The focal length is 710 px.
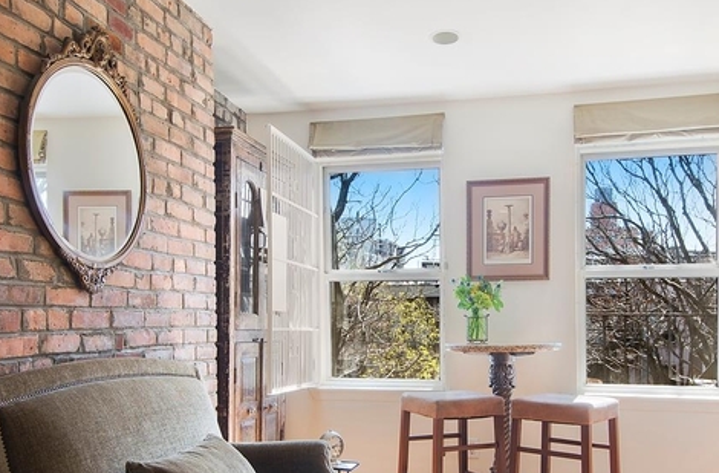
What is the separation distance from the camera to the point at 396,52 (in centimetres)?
377

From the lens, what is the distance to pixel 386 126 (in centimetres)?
451

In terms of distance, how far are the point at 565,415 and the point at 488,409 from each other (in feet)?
1.23

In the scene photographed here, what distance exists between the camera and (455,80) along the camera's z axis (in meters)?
4.15

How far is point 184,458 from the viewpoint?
2.13m

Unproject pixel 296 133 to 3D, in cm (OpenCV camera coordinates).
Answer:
(-40, -62, 470)

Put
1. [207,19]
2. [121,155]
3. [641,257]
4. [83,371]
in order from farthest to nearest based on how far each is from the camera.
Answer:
[641,257] → [207,19] → [121,155] → [83,371]

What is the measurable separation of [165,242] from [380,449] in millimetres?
2072

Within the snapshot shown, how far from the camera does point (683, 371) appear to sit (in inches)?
159

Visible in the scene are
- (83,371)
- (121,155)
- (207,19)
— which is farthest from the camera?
(207,19)

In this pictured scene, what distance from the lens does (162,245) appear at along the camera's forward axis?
9.59ft

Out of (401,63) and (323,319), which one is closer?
(401,63)

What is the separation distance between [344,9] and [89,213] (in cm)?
150

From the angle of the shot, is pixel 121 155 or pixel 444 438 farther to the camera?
pixel 444 438

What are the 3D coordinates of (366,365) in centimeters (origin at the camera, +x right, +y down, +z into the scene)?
(5, 85, 457)

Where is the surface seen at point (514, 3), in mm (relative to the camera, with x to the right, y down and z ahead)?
(670, -971, 3212)

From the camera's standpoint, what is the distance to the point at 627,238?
13.9 feet

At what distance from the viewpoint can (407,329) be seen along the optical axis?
177 inches

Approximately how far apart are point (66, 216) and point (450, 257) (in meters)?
2.55

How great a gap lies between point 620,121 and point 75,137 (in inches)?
117

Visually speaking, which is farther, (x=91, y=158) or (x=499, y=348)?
(x=499, y=348)

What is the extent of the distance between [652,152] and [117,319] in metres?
3.19

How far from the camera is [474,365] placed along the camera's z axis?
4254 mm
